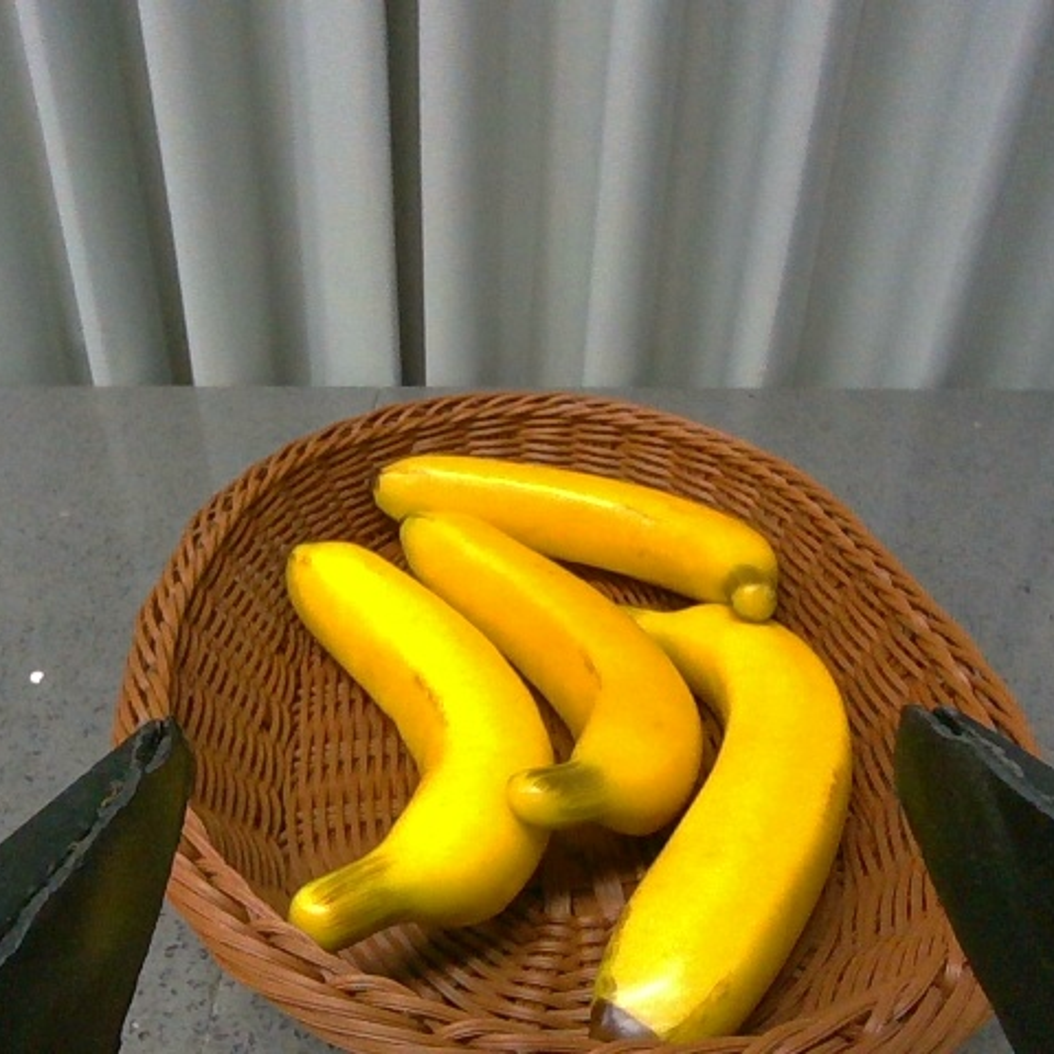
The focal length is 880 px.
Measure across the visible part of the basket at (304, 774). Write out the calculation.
Physical size ~ 24.5 cm
Opposite edges: (115, 723), (1024, 723)
Size in the image = 1024 - 115 = 909 px
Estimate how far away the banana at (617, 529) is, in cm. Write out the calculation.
Physical size ~ 17.4 cm
Opposite edges: (389, 464), (775, 575)
Size in the image = sqrt((775 - 389)**2 + (575 - 464)**2) = 402 px
Distance from the camera = focal length * physical size / size in the image = 880 * 17.4 / 402 = 38.1 cm
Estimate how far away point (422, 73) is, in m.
0.548
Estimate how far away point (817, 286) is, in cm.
63.8
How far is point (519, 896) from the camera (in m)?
0.259
